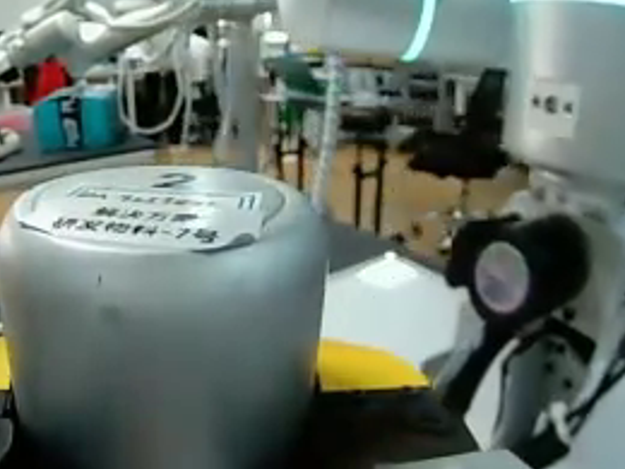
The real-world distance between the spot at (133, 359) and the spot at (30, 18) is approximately 229 centimetres.
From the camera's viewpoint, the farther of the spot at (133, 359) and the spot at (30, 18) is the spot at (30, 18).
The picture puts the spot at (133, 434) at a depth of 7 centimetres.
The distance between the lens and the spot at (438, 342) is 54 centimetres.
